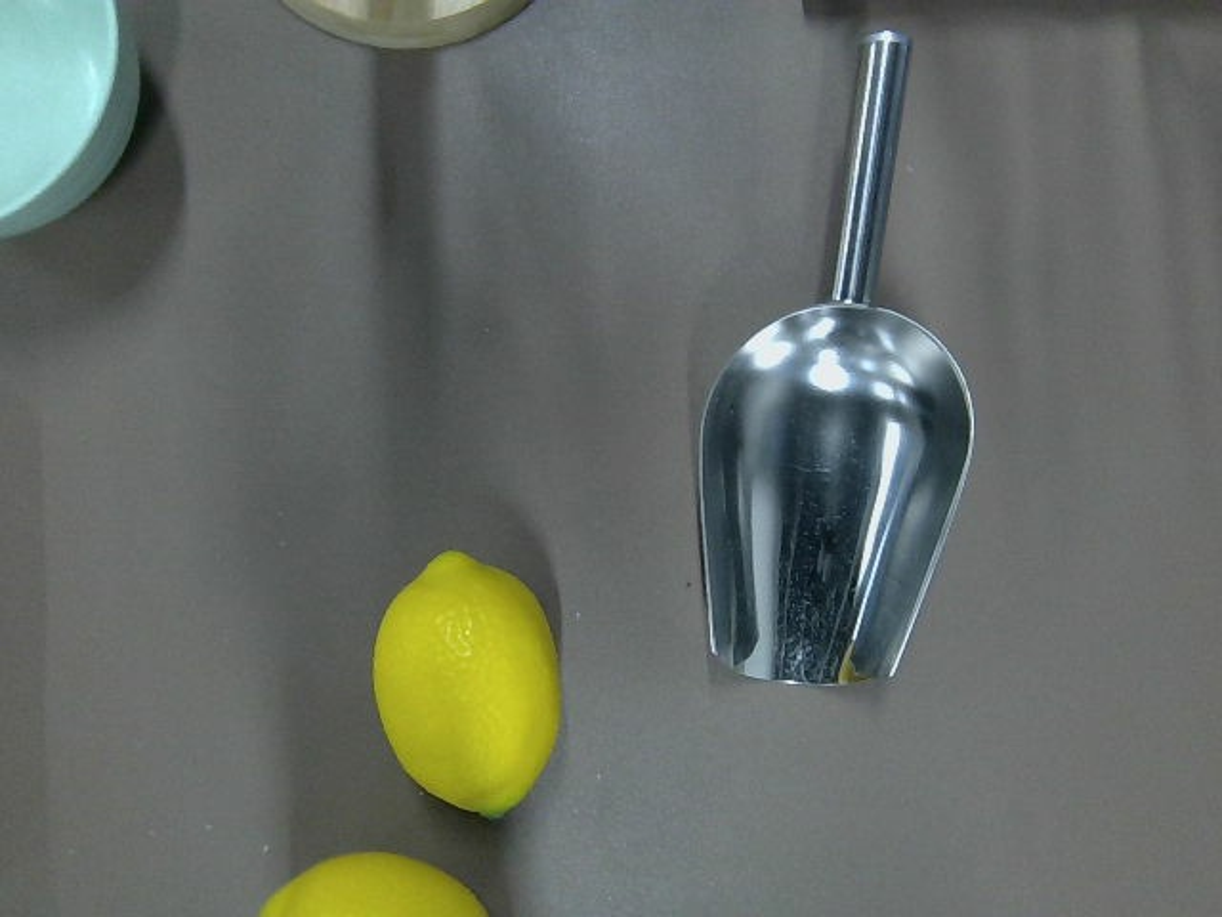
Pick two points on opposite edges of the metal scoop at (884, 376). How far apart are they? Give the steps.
Real span: about 8.1 cm
Opposite edges: (755, 334), (973, 405)
Apparent span = sqrt((973 - 755)^2 + (405 - 334)^2) = 229 px
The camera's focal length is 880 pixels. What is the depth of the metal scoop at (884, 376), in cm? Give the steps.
Distance = focal length * real span / apparent span = 880 * 8.1 / 229 = 31.1 cm
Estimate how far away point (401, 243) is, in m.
0.356
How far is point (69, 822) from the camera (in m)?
0.348
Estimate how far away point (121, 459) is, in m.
0.353
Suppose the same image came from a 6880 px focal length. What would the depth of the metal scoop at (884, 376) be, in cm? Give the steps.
Distance = focal length * real span / apparent span = 6880 * 8.1 / 229 = 243.4 cm
